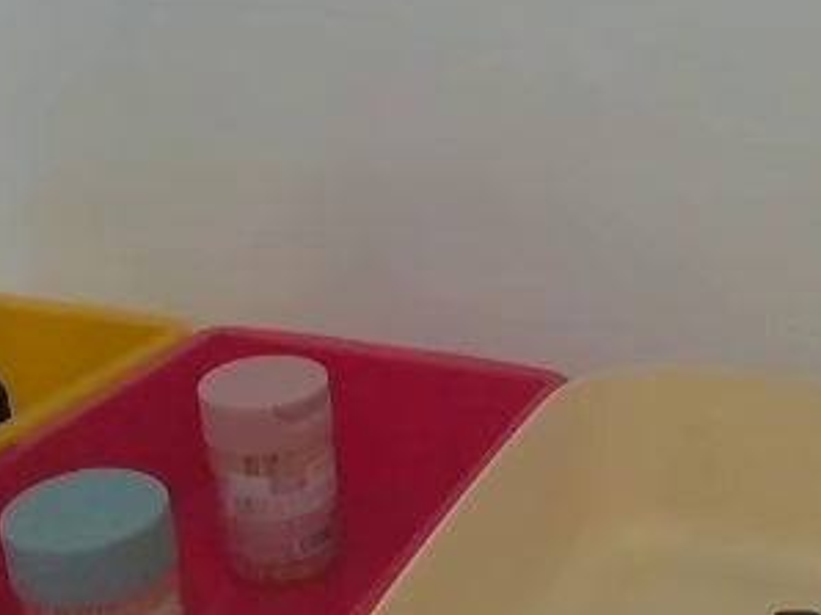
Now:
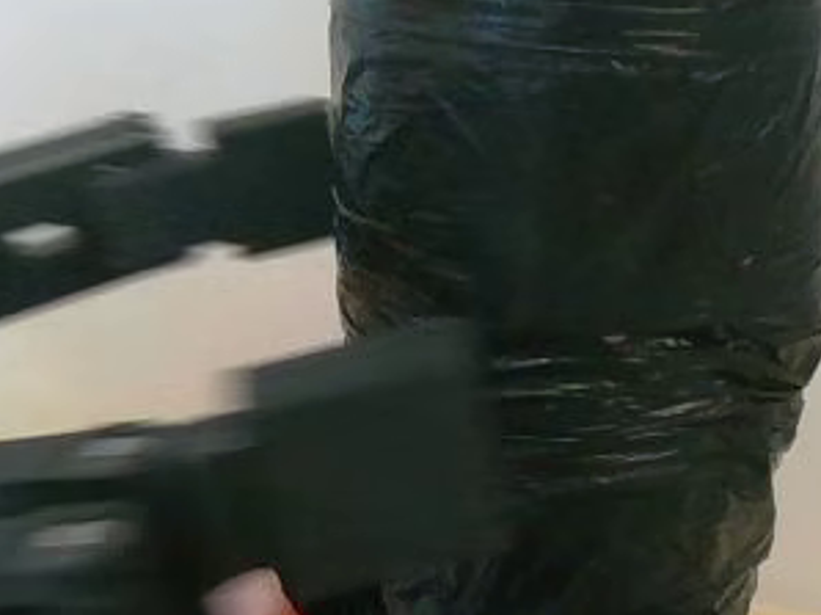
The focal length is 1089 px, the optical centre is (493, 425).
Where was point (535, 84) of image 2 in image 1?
moved
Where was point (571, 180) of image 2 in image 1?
moved
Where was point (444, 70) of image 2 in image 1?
moved
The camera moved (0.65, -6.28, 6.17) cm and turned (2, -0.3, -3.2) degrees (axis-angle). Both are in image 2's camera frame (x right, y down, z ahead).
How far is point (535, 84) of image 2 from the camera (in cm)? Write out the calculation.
Match in image 1: it moved, so can't triangulate
Estimated depth ≈ 8.7 cm
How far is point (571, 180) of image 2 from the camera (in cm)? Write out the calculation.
Match in image 1: it moved, so can't triangulate
Estimated depth ≈ 9.0 cm
